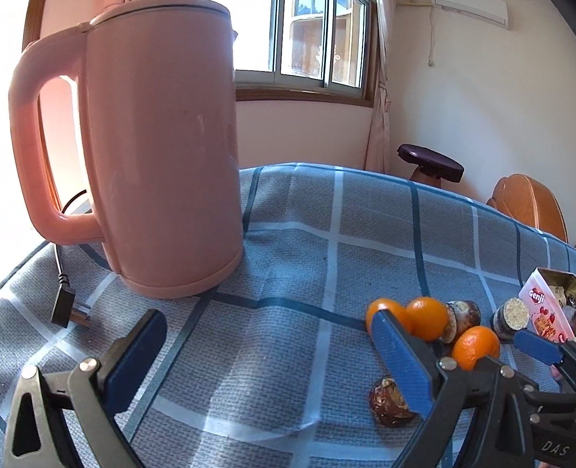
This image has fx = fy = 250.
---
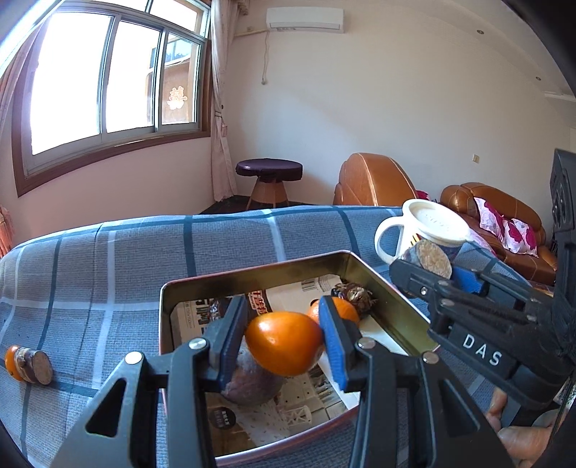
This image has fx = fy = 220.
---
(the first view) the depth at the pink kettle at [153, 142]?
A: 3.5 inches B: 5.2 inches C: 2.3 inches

B: 5.2 inches

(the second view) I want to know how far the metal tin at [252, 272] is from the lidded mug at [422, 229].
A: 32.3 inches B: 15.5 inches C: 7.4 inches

C: 7.4 inches

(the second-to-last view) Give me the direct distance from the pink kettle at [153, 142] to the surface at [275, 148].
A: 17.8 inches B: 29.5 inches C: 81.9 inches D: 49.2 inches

D: 49.2 inches

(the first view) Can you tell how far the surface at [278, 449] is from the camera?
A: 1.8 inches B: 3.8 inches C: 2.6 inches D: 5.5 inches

B: 3.8 inches

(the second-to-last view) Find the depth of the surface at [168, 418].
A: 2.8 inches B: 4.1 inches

B: 4.1 inches

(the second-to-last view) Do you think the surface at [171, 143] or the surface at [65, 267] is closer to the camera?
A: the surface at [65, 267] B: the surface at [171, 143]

B: the surface at [171, 143]

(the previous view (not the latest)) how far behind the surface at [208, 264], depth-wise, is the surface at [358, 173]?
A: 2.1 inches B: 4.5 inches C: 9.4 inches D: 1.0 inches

B: 4.5 inches

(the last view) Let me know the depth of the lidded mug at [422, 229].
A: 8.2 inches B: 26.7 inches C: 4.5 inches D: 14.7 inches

A: 8.2 inches

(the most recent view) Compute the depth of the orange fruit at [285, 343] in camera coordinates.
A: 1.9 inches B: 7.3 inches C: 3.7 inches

C: 3.7 inches

